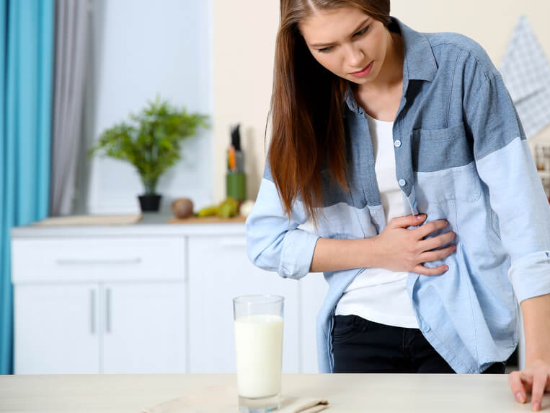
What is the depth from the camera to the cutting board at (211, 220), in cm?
256.8
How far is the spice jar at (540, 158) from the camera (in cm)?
290.8
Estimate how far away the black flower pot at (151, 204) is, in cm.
294.7
